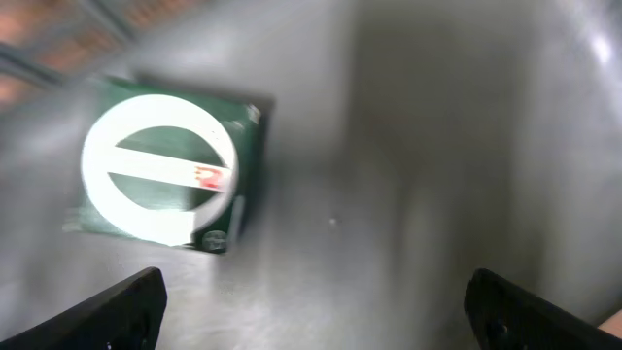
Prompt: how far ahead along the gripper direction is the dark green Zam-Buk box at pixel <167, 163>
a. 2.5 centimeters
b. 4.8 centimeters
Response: b

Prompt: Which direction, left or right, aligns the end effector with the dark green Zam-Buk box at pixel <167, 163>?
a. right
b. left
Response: b

